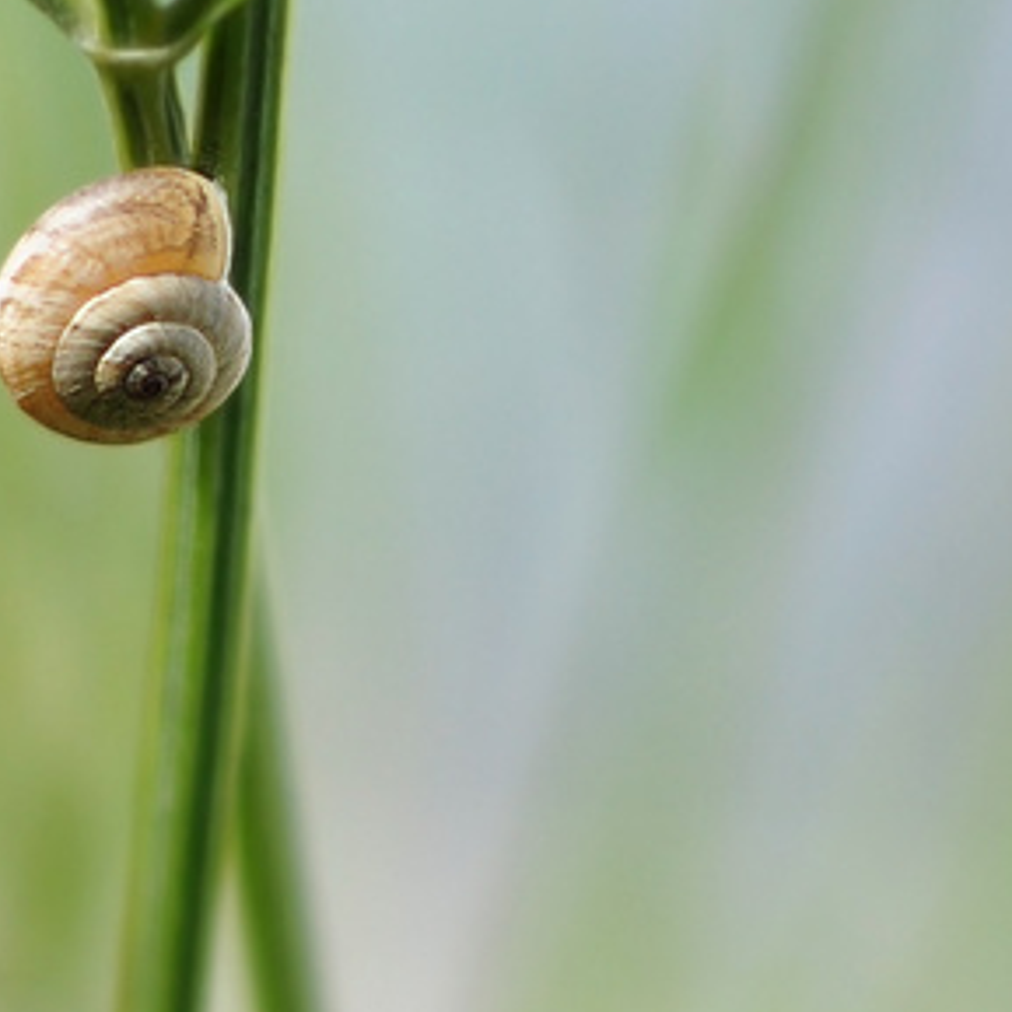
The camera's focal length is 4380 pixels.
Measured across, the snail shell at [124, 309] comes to 1 centimetre.
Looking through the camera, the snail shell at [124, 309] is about 18 centimetres away.
